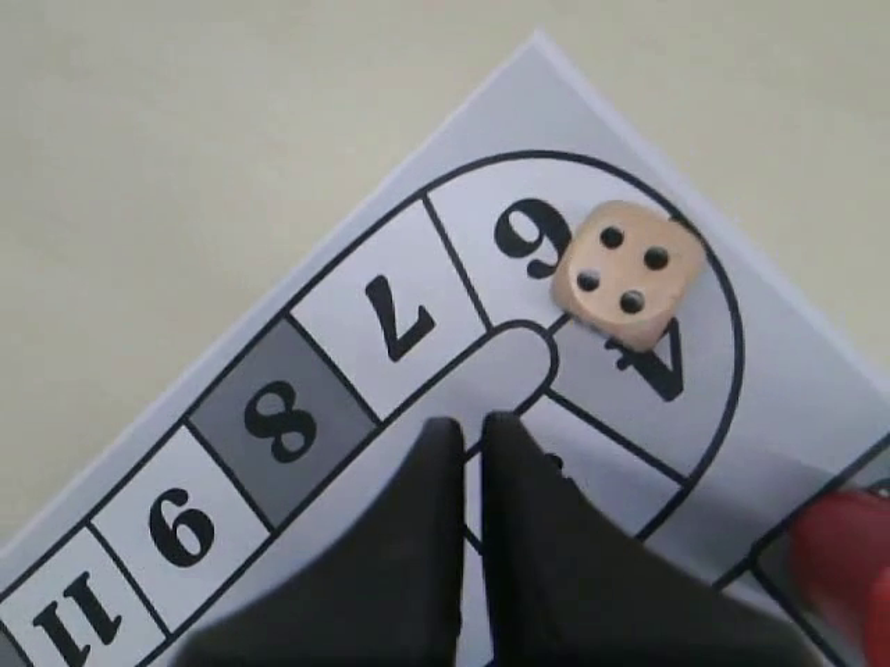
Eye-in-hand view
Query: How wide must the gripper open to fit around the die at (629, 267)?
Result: 2.8 cm
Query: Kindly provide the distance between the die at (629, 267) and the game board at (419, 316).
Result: 6.6 cm
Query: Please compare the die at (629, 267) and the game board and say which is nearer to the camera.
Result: The die
